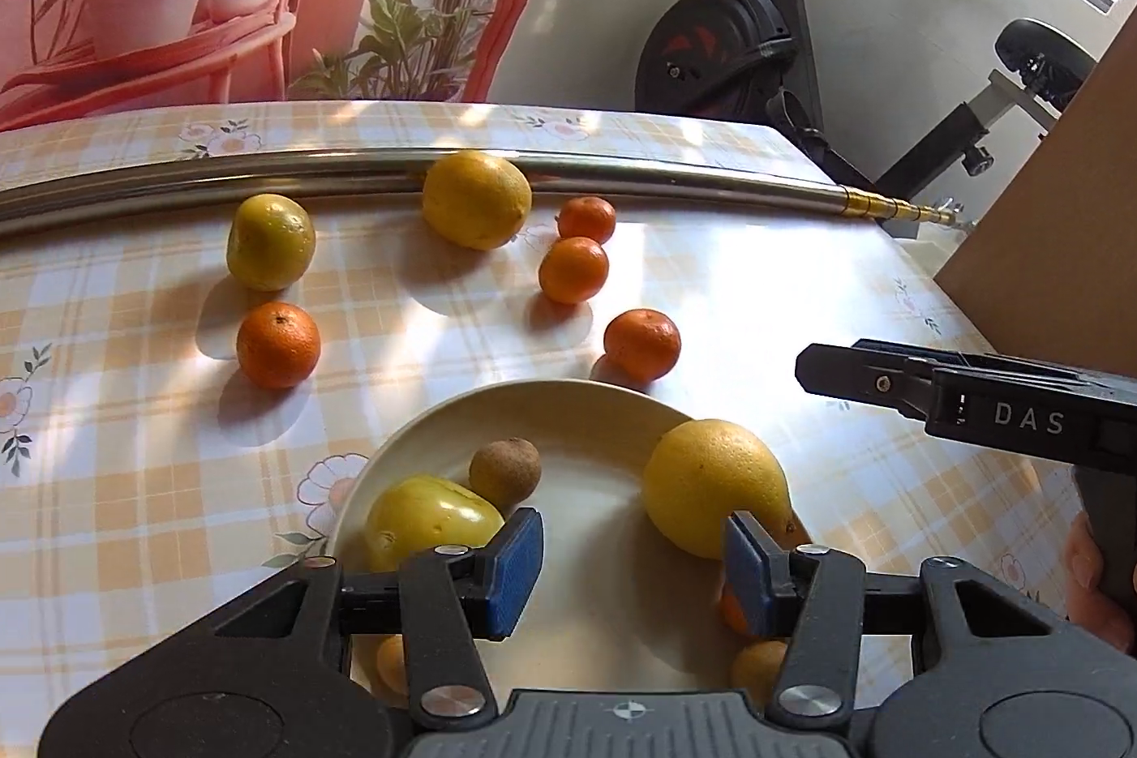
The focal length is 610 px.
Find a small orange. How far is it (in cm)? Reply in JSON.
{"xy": [279, 344], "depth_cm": 21.4}
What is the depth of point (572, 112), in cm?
52.1
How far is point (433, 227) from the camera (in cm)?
31.6
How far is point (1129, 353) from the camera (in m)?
0.438
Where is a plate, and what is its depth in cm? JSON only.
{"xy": [622, 608], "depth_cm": 22.4}
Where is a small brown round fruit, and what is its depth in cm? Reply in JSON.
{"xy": [504, 473], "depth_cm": 21.8}
